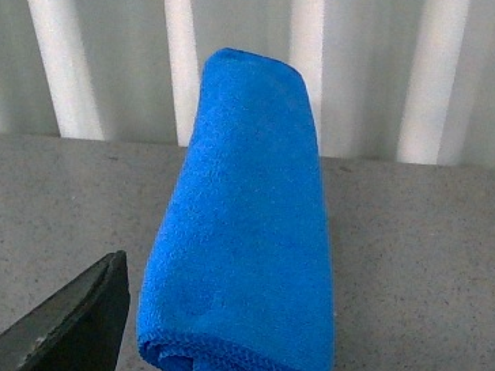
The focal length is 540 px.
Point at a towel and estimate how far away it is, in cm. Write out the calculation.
Pixel: (245, 237)
Edge pixels: (155, 241), (329, 241)
Apparent span = 329 - 155 = 174 px
Real span ~ 11.0 cm
Distance from the camera = focal length * real span / apparent span = 540 * 11.0 / 174 = 34.1 cm
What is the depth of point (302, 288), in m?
0.307
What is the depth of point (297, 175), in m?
0.382
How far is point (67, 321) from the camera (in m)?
0.078
